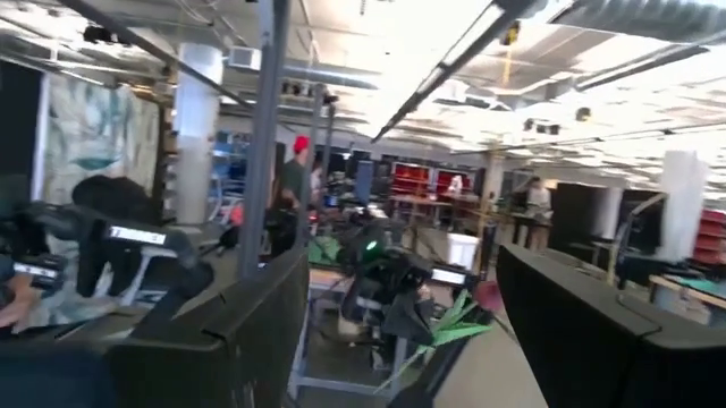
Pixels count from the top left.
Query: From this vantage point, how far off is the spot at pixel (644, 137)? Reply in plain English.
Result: The depth at the spot at pixel (644, 137) is 17 feet.
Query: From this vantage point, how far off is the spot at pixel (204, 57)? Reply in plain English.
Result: The depth at the spot at pixel (204, 57) is 15 feet.
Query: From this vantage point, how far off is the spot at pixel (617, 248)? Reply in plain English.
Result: The depth at the spot at pixel (617, 248) is 12 feet.
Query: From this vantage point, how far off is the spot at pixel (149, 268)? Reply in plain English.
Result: The depth at the spot at pixel (149, 268) is 8 feet.
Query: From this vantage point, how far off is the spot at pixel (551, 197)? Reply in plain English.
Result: The depth at the spot at pixel (551, 197) is 19 feet.
